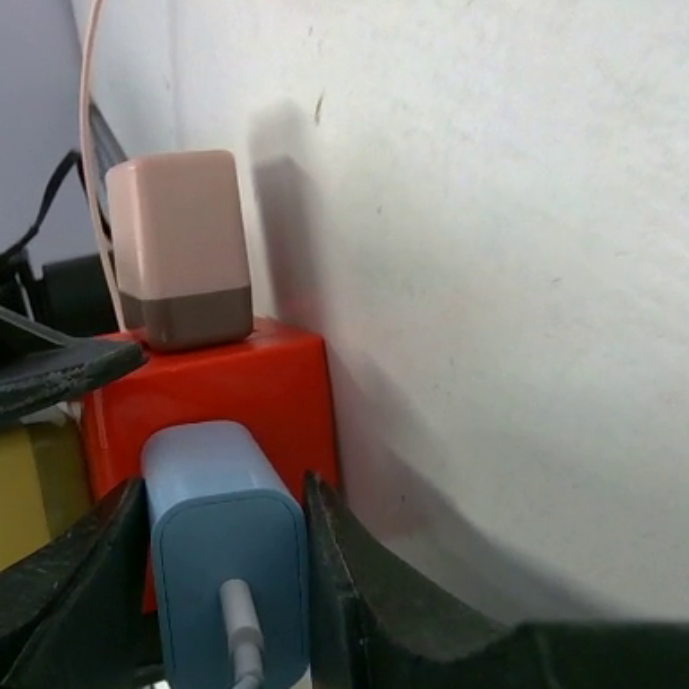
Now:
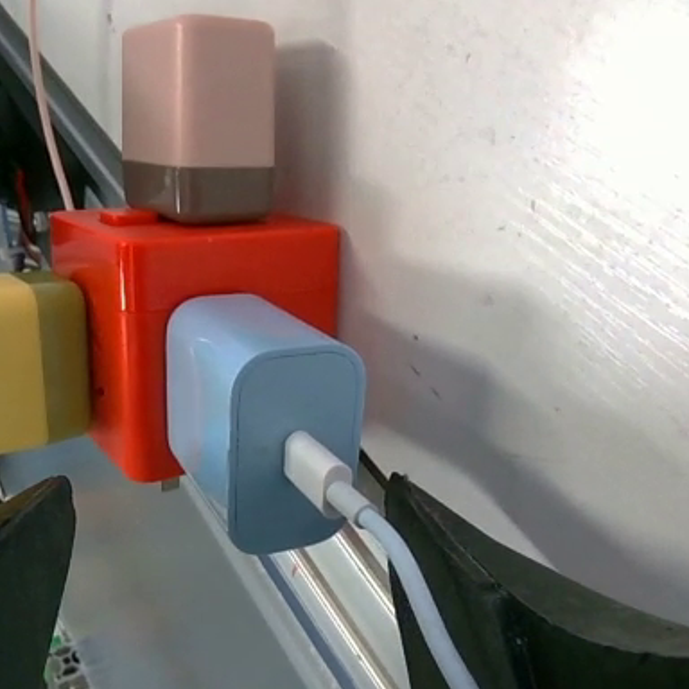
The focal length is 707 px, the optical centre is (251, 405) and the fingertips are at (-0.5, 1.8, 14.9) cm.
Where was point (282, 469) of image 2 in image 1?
[220, 615]
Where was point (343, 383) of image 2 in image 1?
[277, 527]
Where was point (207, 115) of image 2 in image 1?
[167, 248]
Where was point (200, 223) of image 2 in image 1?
[180, 349]
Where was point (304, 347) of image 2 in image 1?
[229, 492]
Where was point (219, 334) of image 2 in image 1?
[168, 474]
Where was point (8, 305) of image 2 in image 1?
[4, 447]
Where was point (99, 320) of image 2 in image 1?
[89, 455]
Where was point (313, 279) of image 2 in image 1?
[297, 395]
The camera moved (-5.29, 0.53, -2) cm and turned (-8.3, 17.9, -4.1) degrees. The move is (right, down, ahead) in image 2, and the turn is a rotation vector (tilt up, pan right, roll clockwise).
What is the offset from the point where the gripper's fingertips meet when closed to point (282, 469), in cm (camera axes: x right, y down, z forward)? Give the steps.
Same point in image 1: (220, 615)
Lens distortion: small
With the camera's turn undone = (220, 615) rotated by (8.3, -17.9, 4.1) degrees = (-20, 506)
Disparity in x = -20 - 282 = -302 px
Pixels from centre = -20 - 251 = -271 px
Depth = (focal length * move right - pixels from centre * move ahead) / disparity = (707 * (-5.29) - (-271) * (-2)) / (-302) = (-3740.03 - 542) / (-302) = -4282.03 / (-302) = 14.2 cm
Right of the camera = (x - centre x) * depth / focal length = (282 - 251) * 14.2 / 707 = 0.6 cm
Down from the camera = (y - centre y) * depth / focal length = (469 - 405) * 14.2 / 707 = 1.3 cm
Offset = (right, down, depth) - fingertips = (0.6, 1.3, 14.2) - (-0.5, 1.8, 14.9) = (1.1, -0.5, -0.7) cm
Would the fingertips close on that exact spot? yes
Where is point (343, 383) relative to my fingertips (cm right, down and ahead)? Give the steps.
Same point in image 1: (277, 527)
Lens distortion: small
With the camera's turn undone = (277, 527) rotated by (8.3, -17.9, 4.1) degrees = (47, 419)
Disparity in x = 47 - 343 = -296 px
Pixels from centre = 47 - 251 = -204 px
Depth = (focal length * move right - pixels from centre * move ahead) / disparity = (707 * (-5.29) - (-204) * (-2)) / (-296) = (-3740.03 - 408) / (-296) = -4148.03 / (-296) = 14.0 cm
Right of the camera = (x - centre x) * depth / focal length = (343 - 251) * 14.0 / 707 = 1.8 cm
Down from the camera = (y - centre y) * depth / focal length = (383 - 405) * 14.0 / 707 = -0.4 cm
Offset = (right, down, depth) - fingertips = (1.8, -0.4, 14.0) - (-0.5, 1.8, 14.9) = (2.3, -2.2, -0.9) cm
Would the fingertips close on that exact spot? no
